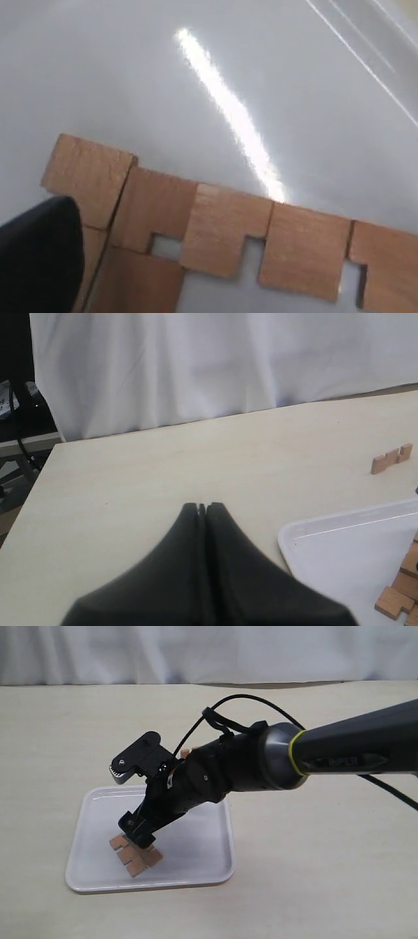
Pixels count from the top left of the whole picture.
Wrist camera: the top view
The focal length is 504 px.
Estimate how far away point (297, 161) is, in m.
0.17
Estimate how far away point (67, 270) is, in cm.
11.2
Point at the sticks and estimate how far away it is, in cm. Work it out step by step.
Pixel: (283, 247)
Opposite edges: (295, 292), (314, 212)
Size in pixels = sqrt((314 - 295)^2 + (292 - 212)^2) = 82 px
Physical size: about 2.5 cm
Depth = focal length * physical size / size in pixels = 504 * 2.5 / 82 = 15.4 cm
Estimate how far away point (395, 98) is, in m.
0.18
